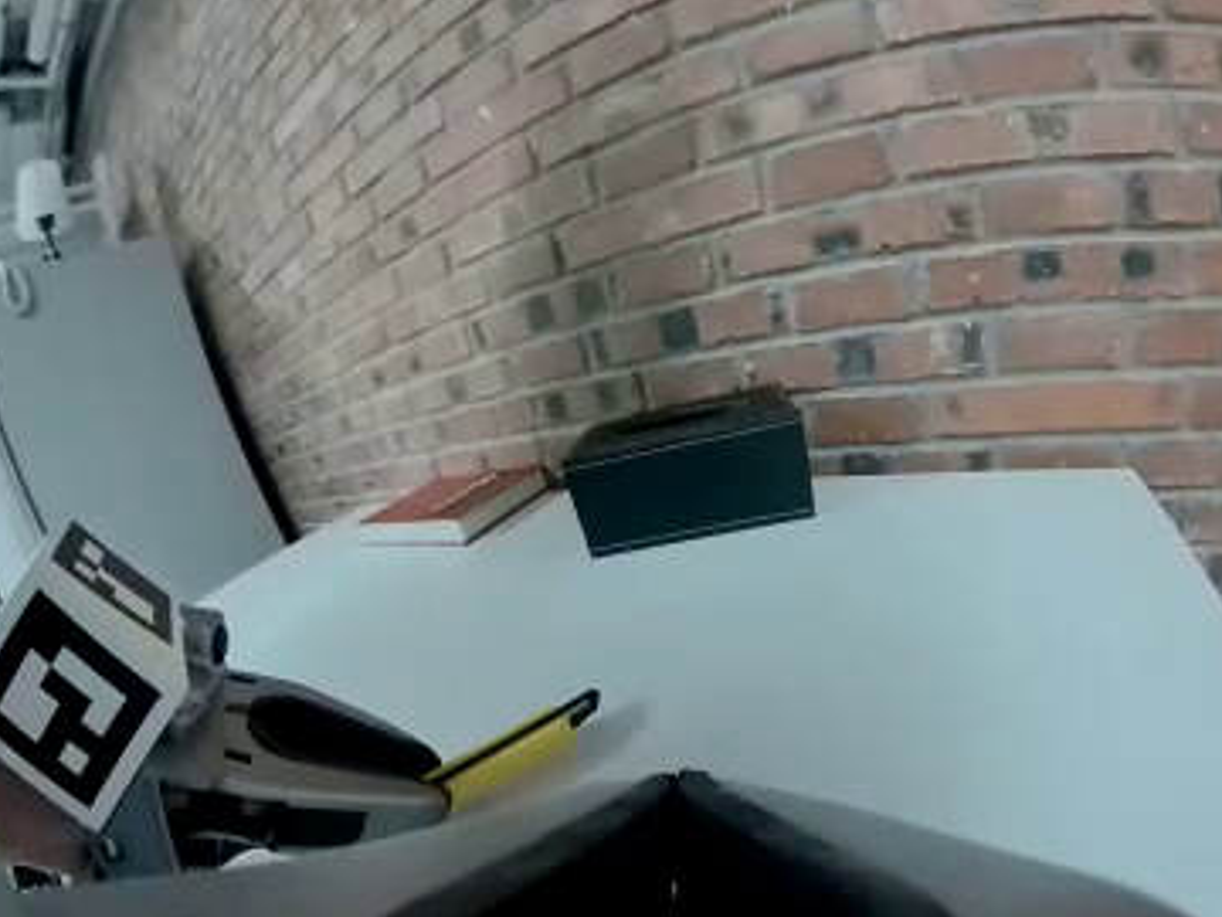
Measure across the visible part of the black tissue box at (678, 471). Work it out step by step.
Physical size ≈ 19.4 cm
Opposite edges: (572, 492), (806, 448)
Apparent size = √((806 − 572)² + (492 − 448)²) = 238 px
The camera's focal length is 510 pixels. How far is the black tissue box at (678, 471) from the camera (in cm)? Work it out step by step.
Depth = focal length × physical size ÷ apparent size = 510 × 19.4 ÷ 238 = 41.6 cm
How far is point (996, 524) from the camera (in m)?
0.348
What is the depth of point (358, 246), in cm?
63.8
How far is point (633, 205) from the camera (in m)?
0.470
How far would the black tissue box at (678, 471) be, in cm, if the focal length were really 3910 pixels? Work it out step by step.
Depth = focal length × physical size ÷ apparent size = 3910 × 19.4 ÷ 238 = 318.7 cm
